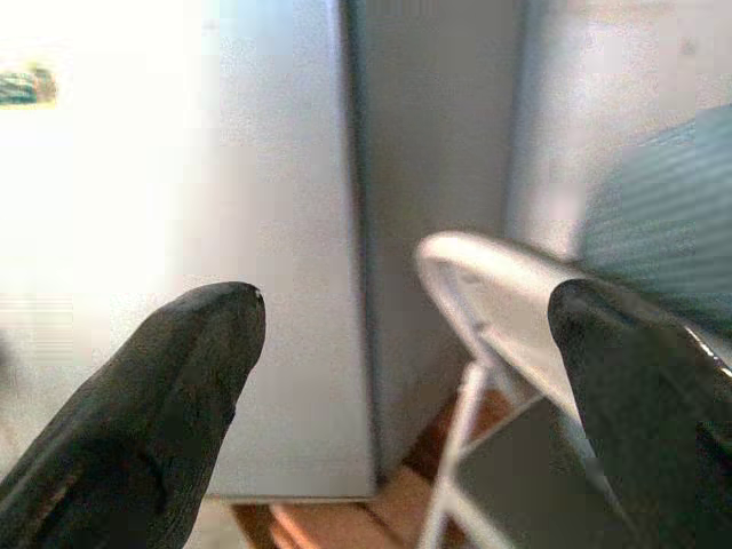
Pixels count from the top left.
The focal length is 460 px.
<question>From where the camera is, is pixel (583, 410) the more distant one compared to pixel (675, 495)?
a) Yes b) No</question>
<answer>a) Yes</answer>
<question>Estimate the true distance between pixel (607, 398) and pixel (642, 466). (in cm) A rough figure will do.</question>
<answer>1 centimetre</answer>
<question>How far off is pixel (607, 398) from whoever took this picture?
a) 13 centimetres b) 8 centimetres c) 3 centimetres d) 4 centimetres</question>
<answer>b) 8 centimetres</answer>
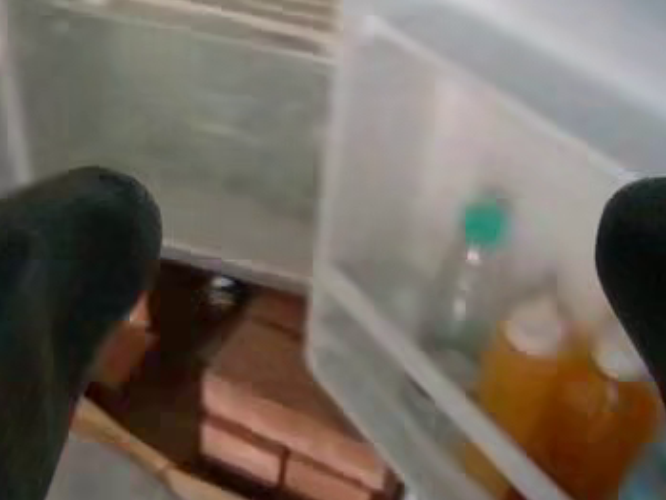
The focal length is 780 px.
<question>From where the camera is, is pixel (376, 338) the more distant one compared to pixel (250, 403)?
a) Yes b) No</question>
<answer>b) No</answer>
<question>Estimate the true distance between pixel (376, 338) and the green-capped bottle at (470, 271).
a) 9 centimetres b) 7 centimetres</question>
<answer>a) 9 centimetres</answer>
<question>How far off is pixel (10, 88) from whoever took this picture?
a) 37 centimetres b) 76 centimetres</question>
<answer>b) 76 centimetres</answer>
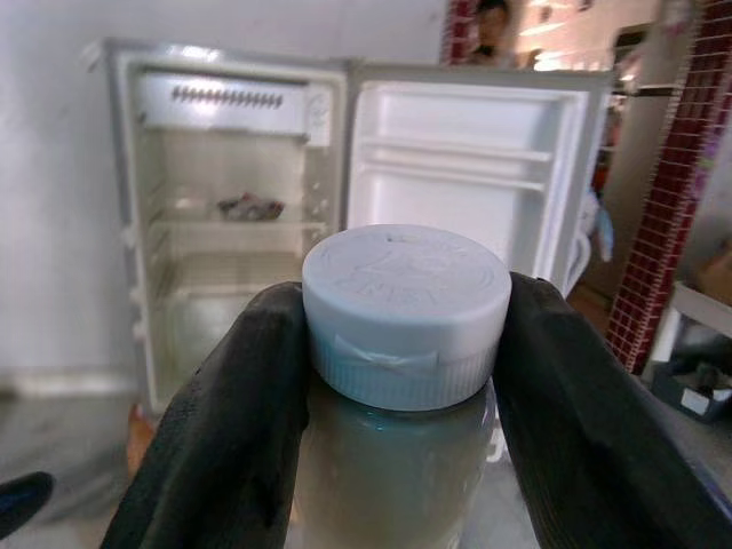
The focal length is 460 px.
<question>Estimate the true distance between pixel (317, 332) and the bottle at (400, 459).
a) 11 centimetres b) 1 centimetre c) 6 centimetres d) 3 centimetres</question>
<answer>d) 3 centimetres</answer>
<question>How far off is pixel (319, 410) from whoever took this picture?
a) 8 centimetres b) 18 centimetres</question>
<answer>a) 8 centimetres</answer>
